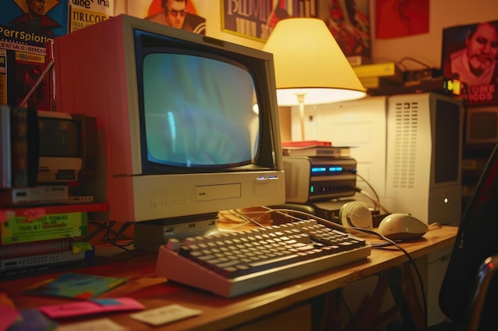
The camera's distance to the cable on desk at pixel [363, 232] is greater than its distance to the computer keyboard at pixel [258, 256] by 0.32 meters.
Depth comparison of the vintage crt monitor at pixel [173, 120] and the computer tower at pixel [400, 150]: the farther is the computer tower.
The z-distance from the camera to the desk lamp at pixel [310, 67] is 1.92 meters.
